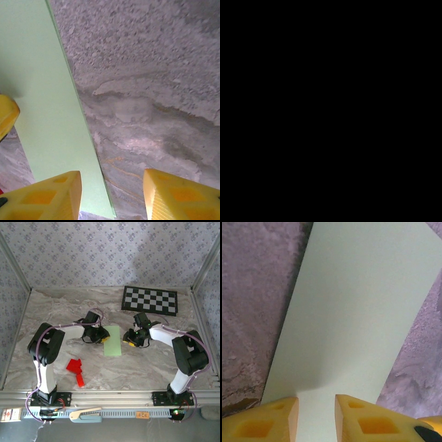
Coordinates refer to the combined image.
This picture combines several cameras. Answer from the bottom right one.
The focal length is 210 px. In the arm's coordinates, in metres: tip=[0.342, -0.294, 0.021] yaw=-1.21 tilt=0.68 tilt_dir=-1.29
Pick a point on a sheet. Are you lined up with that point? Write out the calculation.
Sheet: pixel (362, 295)
Where the gripper would land if it went straight down: (307, 399)
Offset right in the image ≈ 0.029 m
Offset up in the image ≈ 0.043 m
Image right, in the arm's axes = (cos(yaw), sin(yaw)) = (cos(-1.21), sin(-1.21)) = (0.353, -0.936)
Image up, in the arm's axes = (-sin(yaw), cos(yaw)) = (0.936, 0.353)
Move = offset right × image right + offset up × image up = 0.029 × (0.353, -0.936) + 0.043 × (0.936, 0.353) = (0.050, -0.012) m
New position = tip + move = (0.342, -0.294) + (0.050, -0.012) = (0.392, -0.306) m
Length of the move = √(0.050² + (-0.012)²) = 0.051 m
Lined up (within 0.02 m)? 0.051 ≥ 0.02, so no
